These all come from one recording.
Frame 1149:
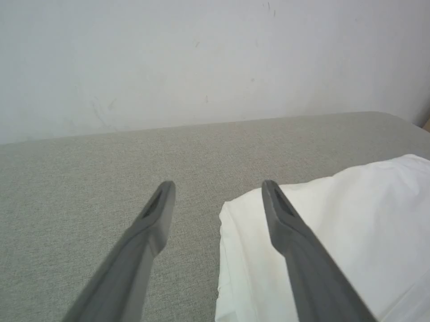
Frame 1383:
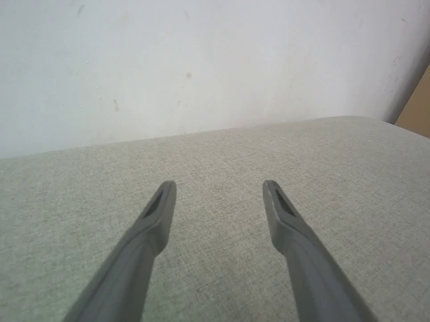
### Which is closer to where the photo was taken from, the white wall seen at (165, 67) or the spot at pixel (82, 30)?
The spot at pixel (82, 30)

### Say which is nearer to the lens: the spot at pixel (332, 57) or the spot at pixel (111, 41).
The spot at pixel (111, 41)

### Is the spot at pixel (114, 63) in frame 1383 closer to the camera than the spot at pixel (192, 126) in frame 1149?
Yep

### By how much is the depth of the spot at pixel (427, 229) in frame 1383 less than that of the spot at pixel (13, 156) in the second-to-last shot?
19.9 centimeters

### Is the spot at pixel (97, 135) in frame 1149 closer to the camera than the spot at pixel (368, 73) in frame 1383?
Yep

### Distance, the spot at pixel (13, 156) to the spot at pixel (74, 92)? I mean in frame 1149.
22.0 centimeters

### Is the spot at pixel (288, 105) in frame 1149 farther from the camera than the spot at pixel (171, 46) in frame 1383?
Yep

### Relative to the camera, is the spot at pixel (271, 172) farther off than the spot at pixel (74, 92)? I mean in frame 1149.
Nope

